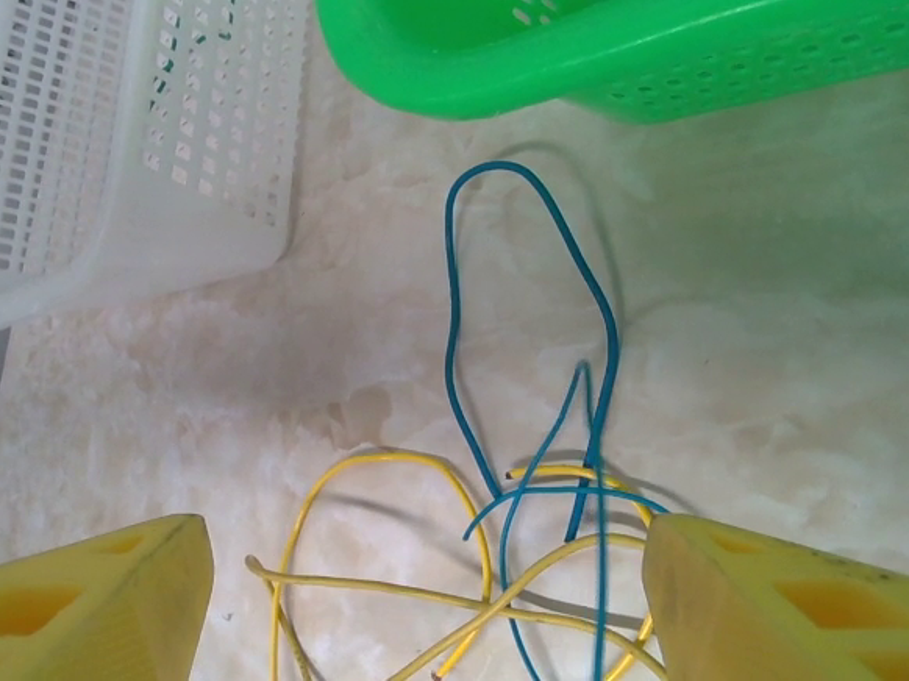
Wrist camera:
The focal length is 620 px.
**Sliding the camera sideways to get the white basket @ [124, 172] out of the shot quickest, which way should it move, right or left?**
right

**Would turning the camera right reduce the error in centring the white basket @ [124, 172]?**
no

